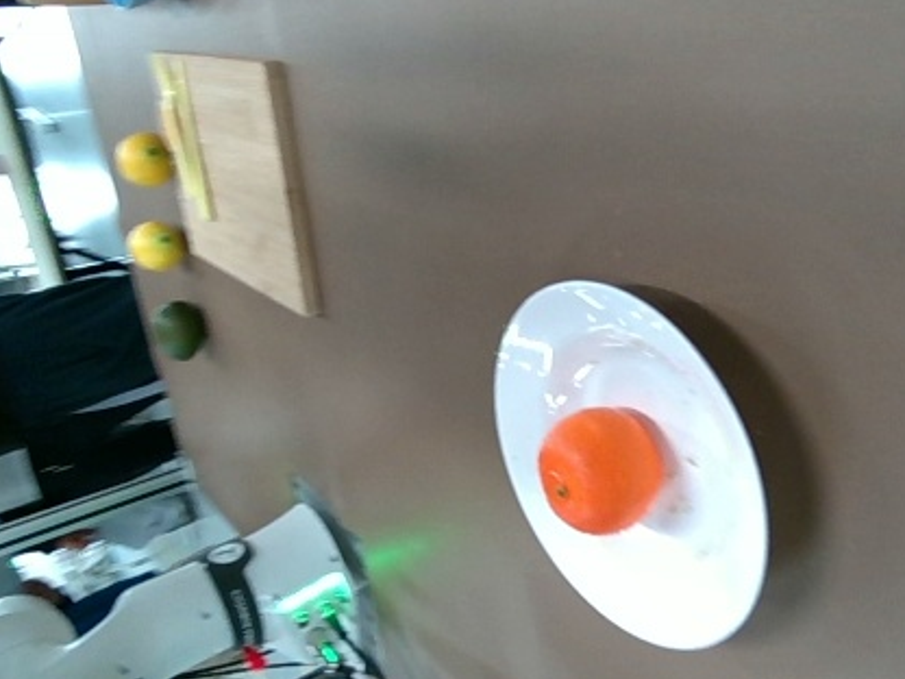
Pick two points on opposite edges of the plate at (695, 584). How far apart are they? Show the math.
True span ≈ 21.8 cm
Opposite edges: (544, 288), (721, 643)
Span in the image = √((721 - 544)² + (643 - 288)²) = 397 px
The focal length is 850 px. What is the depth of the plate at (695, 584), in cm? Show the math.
Distance = focal length · true span / span in the image = 850 · 21.8 / 397 = 46.7 cm
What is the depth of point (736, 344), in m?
0.426
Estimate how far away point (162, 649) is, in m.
0.896
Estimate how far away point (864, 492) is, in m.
0.392
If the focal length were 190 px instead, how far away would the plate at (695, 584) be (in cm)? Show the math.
Distance = focal length · true span / span in the image = 190 · 21.8 / 397 = 10.4 cm
